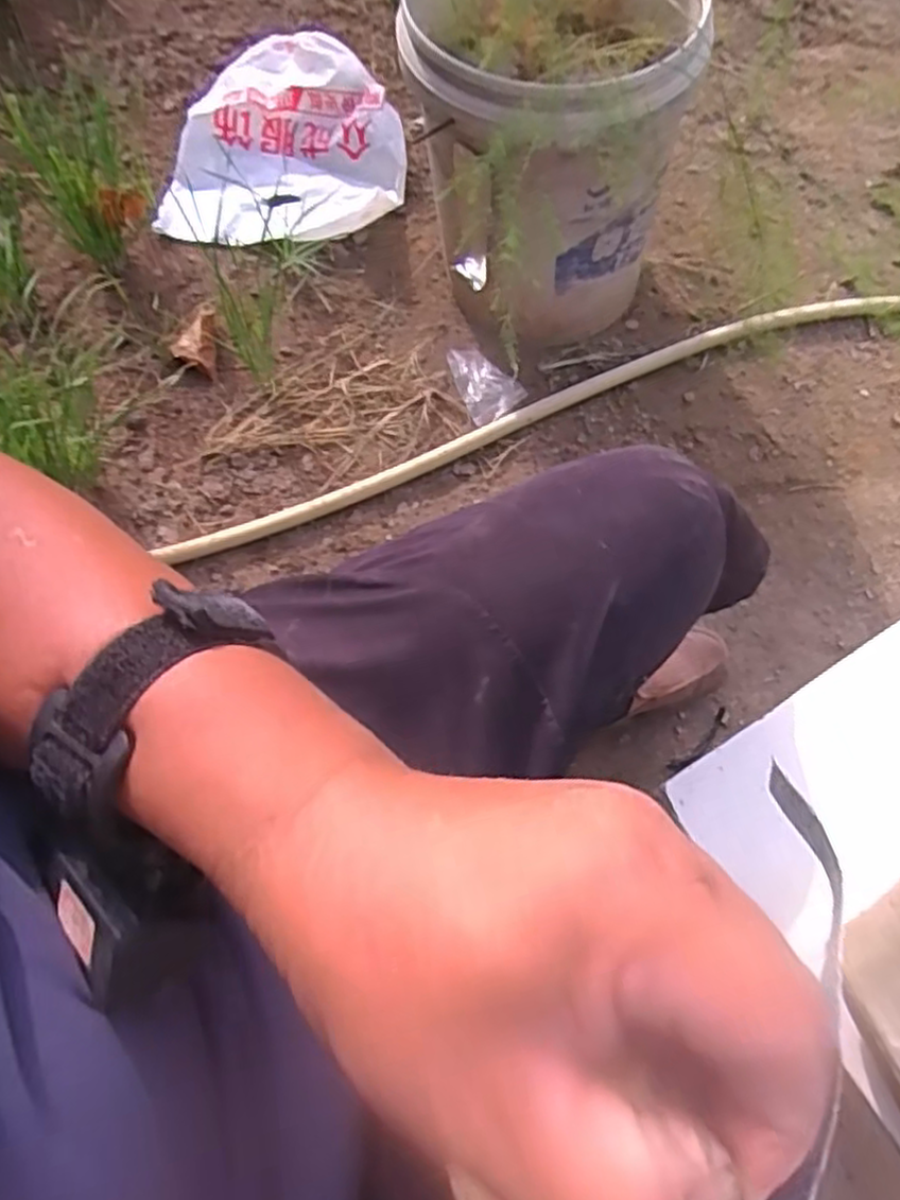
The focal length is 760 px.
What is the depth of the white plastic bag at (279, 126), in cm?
112.0
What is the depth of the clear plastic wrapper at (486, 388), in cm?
97.7
